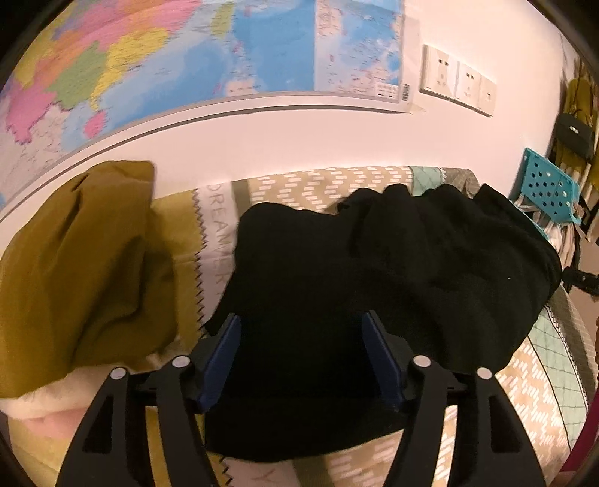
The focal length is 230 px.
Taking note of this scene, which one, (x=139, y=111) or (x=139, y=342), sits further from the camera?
(x=139, y=111)

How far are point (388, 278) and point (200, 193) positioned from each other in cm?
23.9

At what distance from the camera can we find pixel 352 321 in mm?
120

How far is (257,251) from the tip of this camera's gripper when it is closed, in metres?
0.053

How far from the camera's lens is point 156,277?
0.125 m

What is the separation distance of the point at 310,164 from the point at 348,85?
12.3cm

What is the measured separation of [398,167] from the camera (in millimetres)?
341

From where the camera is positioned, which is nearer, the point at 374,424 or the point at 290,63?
the point at 374,424

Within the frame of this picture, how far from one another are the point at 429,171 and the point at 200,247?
399 mm

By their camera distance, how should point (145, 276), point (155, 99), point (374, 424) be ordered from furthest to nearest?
point (155, 99), point (145, 276), point (374, 424)

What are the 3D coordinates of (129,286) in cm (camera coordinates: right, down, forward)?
(-10.4, 1.8, 11.2)

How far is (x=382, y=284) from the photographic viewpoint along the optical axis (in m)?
0.131

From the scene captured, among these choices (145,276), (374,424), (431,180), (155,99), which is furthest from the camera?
(431,180)

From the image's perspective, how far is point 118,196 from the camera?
0.391 ft

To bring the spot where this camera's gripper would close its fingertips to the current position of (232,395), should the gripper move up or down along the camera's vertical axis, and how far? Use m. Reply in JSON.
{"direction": "down", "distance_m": 0.042}

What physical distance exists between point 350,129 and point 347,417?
1.031ft

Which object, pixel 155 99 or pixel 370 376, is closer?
pixel 370 376

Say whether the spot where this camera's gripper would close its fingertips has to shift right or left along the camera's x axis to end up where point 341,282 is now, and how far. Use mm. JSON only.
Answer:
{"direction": "right", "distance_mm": 25}

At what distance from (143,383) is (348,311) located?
0.106 meters

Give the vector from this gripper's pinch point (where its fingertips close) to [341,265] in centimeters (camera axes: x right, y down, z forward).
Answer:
(2.6, -2.9, 1.2)

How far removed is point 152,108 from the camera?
0.567ft

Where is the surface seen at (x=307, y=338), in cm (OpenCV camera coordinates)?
(0.4, 4.3, 11.8)

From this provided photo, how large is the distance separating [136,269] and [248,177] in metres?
0.200

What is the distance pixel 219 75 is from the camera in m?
0.179

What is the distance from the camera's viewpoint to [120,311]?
0.106m

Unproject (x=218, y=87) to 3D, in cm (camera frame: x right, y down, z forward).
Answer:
(-8.8, -18.2, 18.8)

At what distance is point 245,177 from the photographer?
0.912 feet
